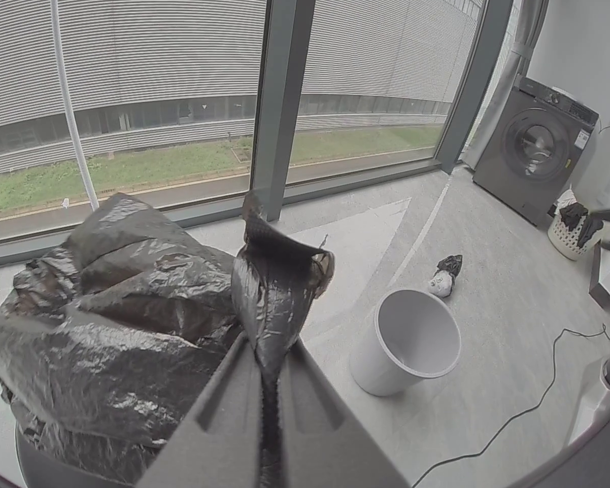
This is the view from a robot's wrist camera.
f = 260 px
Query: Check whether the distance from the camera to the surface at [316, 171] is below 100 in.
Result: yes
Query: How far away does the surface at [46, 108] sit from the point where this was shot (inches)?
Result: 17.7
Query: Find the depth of the surface at [377, 401]. In inches, please.
Result: 27.0
Query: Between the surface at [425, 39] and the surface at [212, 83], what's closest to the camera?
Result: surface at [212, 83]
Query: Checking: how far is the surface at [453, 154] from my camera right now (inches)?
Result: 67.3
Query: how far away is the surface at [282, 153] from the camera in this shot
In inches, please.
Result: 34.8
